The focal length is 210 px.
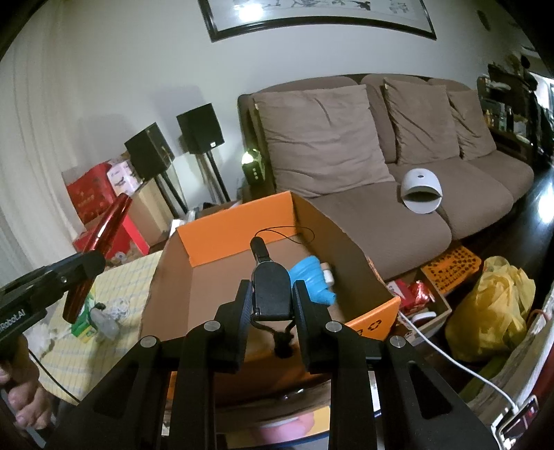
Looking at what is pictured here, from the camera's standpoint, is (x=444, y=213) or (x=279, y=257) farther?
(x=444, y=213)

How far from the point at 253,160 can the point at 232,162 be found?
1.872 ft

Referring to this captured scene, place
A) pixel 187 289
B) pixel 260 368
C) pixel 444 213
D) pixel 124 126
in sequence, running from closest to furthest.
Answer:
pixel 260 368, pixel 187 289, pixel 444 213, pixel 124 126

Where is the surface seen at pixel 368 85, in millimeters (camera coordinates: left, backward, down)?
(-502, -836, -749)

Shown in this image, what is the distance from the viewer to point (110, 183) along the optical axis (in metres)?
0.748

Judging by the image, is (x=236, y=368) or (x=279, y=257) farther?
(x=279, y=257)

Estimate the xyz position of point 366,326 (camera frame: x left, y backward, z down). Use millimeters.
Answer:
(-75, -145, 77)

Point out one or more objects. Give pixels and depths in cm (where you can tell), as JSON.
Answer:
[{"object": "loose cord", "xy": [287, 232]}, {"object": "orange cardboard box", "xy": [238, 228], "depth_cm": 40.5}, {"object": "blue ribbed funnel", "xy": [311, 280]}]

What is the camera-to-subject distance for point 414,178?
622mm

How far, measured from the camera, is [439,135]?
32.39 inches

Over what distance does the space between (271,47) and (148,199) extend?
40.05 inches

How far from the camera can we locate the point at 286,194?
15.67 inches

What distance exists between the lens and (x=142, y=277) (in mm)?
416

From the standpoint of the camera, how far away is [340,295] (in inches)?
10.65

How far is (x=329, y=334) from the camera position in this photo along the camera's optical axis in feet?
0.239

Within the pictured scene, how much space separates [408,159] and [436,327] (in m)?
0.808

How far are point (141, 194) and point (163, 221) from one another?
0.194 m

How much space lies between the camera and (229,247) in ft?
1.363
